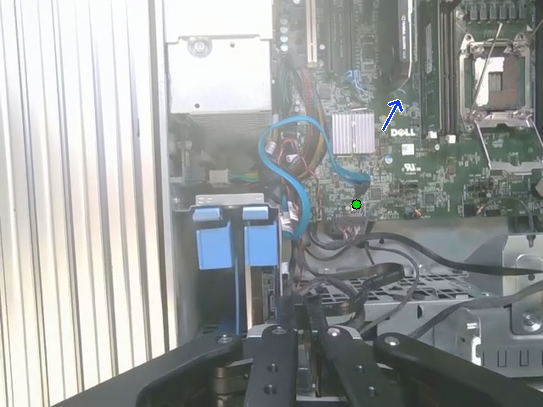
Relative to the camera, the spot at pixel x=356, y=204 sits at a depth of 0.354 meters.
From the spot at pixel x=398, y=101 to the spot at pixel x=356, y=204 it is 0.117 meters.
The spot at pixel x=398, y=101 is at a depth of 0.351 meters.
